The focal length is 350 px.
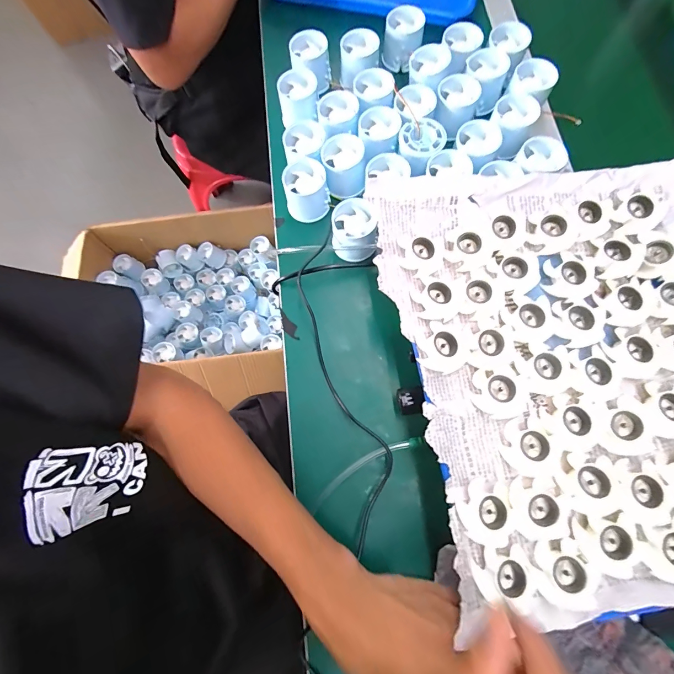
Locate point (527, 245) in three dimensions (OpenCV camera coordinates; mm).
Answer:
(176, -84, 324)

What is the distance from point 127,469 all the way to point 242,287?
0.73 metres

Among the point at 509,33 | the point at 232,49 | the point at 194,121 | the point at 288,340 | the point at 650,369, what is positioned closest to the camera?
the point at 650,369

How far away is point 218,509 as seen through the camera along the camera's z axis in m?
0.29

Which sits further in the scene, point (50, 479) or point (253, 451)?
point (253, 451)

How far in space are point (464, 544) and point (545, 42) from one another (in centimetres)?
110.8

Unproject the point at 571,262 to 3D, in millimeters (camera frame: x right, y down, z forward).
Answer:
(206, -66, 309)

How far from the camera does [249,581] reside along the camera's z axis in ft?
1.34

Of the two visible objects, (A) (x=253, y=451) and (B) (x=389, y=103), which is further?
(B) (x=389, y=103)

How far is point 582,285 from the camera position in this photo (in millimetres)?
309

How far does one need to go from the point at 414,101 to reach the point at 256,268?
1.982ft

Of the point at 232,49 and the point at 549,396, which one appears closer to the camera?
the point at 549,396

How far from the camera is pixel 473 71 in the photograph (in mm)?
453

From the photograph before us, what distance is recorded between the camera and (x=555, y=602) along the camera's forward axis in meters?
0.25

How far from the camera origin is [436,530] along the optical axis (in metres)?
0.35

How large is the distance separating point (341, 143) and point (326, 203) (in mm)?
73

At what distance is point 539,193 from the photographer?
13.45 inches

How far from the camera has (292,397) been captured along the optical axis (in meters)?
0.41

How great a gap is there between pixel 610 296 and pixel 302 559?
1.129 feet

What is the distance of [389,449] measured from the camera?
350 mm

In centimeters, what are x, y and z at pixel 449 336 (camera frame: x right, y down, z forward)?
(9.4, 0.0, 29.3)

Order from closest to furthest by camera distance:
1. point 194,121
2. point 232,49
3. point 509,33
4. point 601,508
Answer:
point 601,508 → point 509,33 → point 232,49 → point 194,121

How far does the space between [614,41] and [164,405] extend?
45.89 inches
